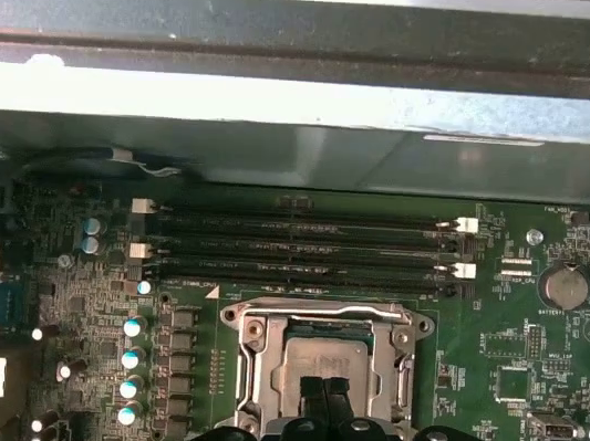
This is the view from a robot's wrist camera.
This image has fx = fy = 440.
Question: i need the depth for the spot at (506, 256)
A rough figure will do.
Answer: approx. 0.21 m

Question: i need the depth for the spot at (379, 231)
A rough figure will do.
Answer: approx. 0.21 m

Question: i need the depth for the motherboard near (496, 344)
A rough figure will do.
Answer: approx. 0.21 m

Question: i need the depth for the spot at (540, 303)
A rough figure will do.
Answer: approx. 0.21 m

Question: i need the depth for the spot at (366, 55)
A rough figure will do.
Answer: approx. 0.06 m

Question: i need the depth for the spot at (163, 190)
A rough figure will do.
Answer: approx. 0.21 m

